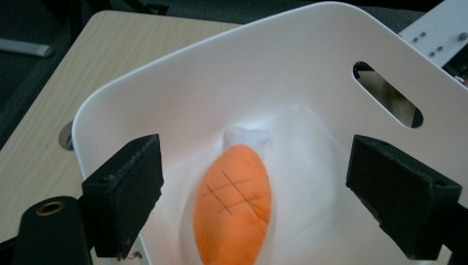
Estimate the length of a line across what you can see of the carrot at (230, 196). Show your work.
Actual size: about 7.6 cm
Endpoints: (194, 196), (272, 196)
Size in the image = 272 - 194 = 78 px
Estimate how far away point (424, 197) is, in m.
0.064
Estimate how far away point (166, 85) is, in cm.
19.7
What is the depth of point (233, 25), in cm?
41.8
